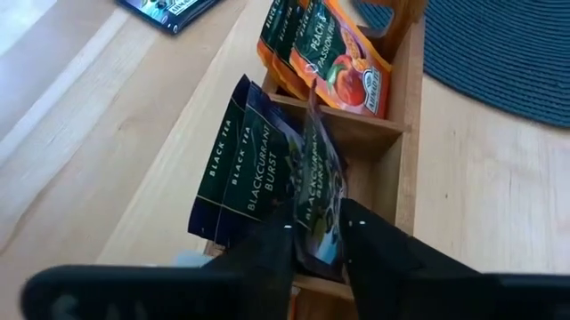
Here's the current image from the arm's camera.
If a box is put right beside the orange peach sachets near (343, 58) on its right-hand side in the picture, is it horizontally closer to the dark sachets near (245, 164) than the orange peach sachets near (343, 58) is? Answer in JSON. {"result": "no"}
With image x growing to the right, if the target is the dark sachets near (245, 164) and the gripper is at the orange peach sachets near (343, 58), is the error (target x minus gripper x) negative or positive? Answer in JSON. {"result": "negative"}
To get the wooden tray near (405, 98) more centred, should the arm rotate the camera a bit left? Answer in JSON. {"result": "no"}
